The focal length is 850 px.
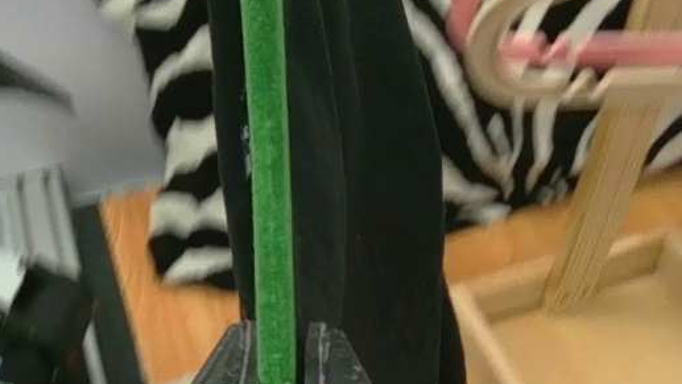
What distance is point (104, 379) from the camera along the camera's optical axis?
2.520 ft

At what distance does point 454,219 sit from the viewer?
905mm

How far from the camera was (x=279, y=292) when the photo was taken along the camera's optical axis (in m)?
0.118

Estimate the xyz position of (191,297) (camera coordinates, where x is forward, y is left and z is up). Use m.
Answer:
(0.835, 0.150, -0.106)

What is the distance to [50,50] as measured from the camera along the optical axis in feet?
2.863

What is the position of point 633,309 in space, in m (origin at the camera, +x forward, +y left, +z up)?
(0.823, -0.276, -0.113)

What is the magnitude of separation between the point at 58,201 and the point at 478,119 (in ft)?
1.522

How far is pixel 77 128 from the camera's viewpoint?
942mm

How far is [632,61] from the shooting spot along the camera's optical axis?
493mm

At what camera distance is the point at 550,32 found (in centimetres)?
84.1

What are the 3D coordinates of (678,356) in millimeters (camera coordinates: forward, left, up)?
(785, -305, -151)

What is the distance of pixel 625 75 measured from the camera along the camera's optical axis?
490 millimetres

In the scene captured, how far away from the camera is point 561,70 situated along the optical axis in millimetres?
496

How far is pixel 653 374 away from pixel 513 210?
0.230 meters

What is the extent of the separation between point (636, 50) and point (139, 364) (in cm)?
51.6
